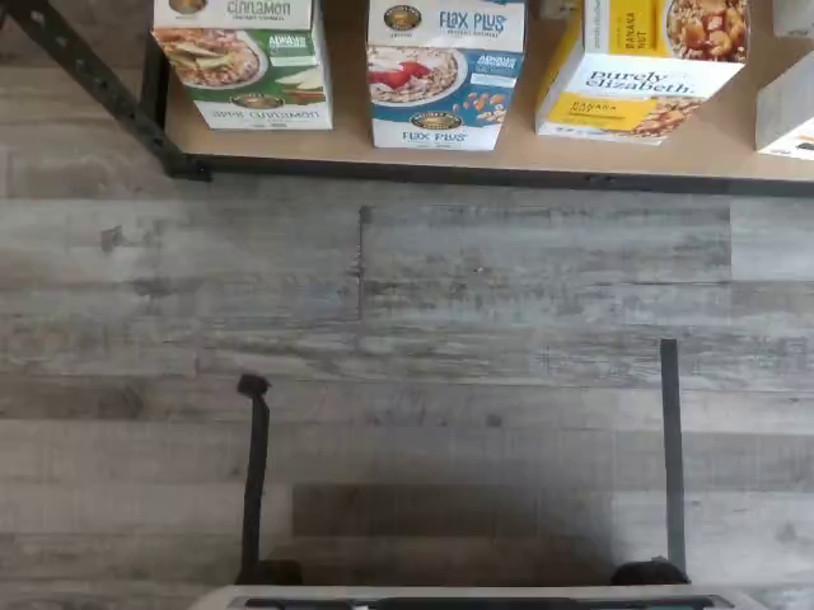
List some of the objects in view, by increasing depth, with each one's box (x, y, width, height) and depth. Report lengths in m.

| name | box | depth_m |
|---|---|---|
| yellow and white granola box | [537, 0, 212, 145] | 0.636 |
| blue flax oatmeal box | [368, 0, 159, 151] | 0.639 |
| white box | [153, 0, 179, 130] | 0.642 |
| wooden shelf | [167, 0, 647, 183] | 0.810 |

